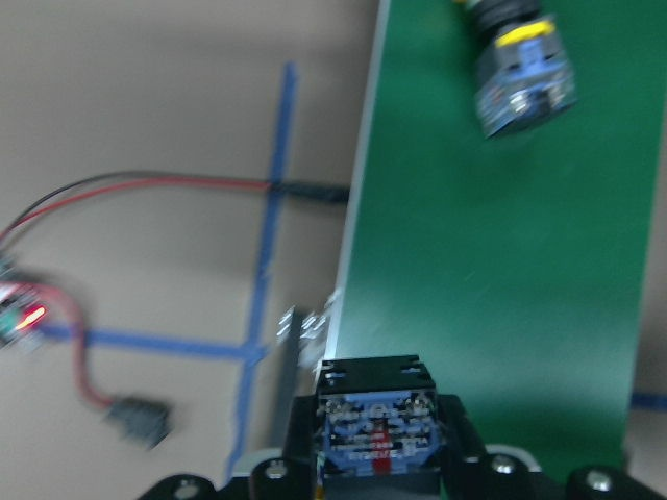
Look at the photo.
[request] Please report the distance between the lens and the surface at <306, 157>. (Unit: cm)
[reply] about 34.3 centimetres
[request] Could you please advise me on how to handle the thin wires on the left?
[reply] Gently, without pulling on them
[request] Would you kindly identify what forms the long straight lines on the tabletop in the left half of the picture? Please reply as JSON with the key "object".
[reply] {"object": "tape"}
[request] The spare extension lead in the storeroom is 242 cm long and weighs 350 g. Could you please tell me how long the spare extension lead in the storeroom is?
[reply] 242 cm
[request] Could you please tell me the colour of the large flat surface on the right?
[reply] Green
[request] What's the camera depth reading for the held button near <375, 443>? (Unit: cm)
[reply] about 13.7 centimetres
